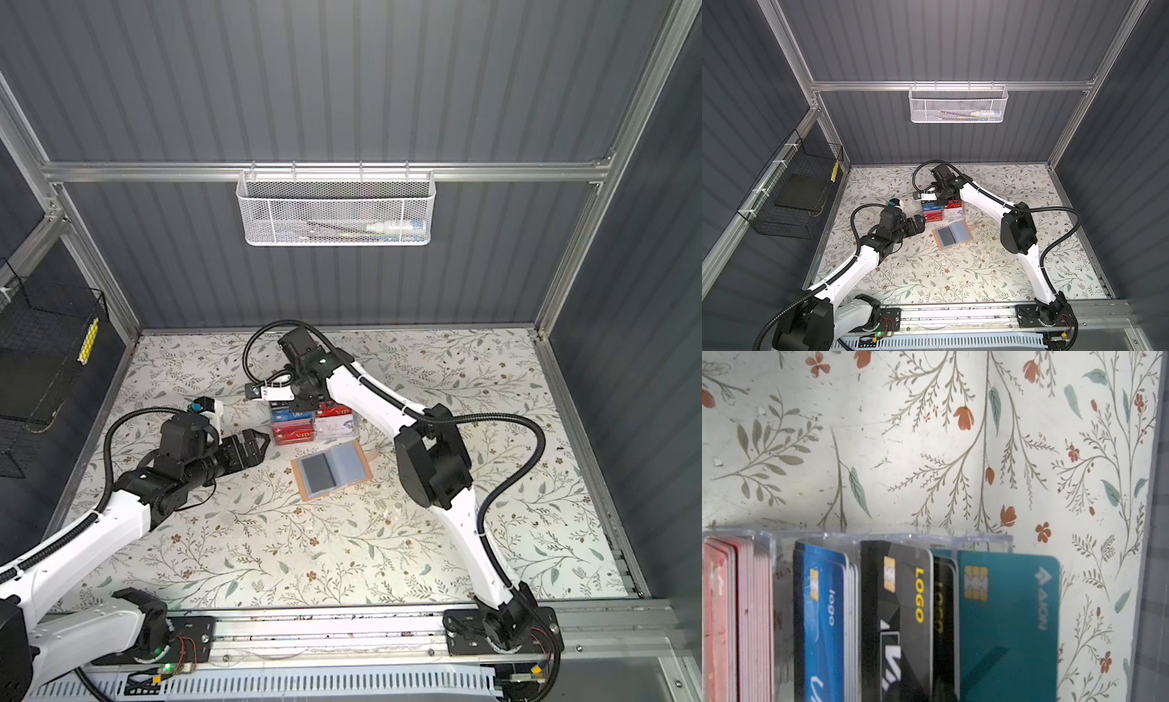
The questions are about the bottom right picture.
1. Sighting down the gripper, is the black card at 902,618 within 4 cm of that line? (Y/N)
Y
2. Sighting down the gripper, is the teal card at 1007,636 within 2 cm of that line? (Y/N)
N
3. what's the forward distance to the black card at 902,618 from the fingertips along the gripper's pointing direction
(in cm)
1.2 cm
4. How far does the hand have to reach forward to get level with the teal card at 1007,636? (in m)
0.015 m
